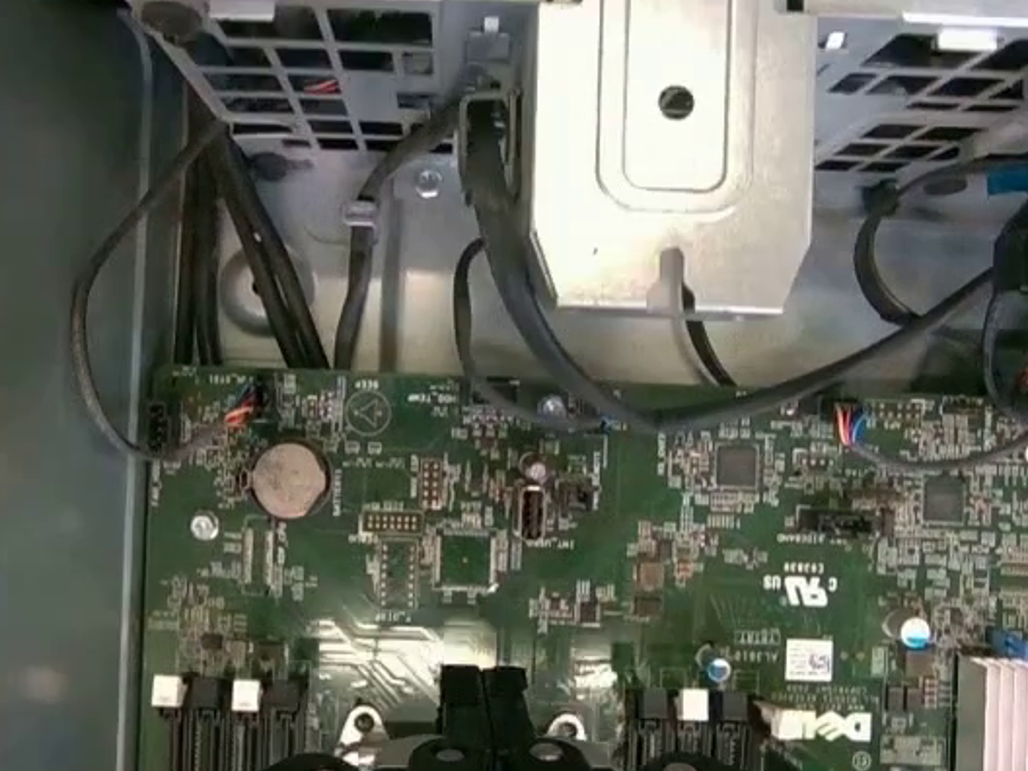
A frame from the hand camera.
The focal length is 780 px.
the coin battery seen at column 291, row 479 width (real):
0.9 inches
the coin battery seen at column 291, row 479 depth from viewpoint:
8.2 inches
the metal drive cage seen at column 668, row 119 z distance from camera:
5.2 inches
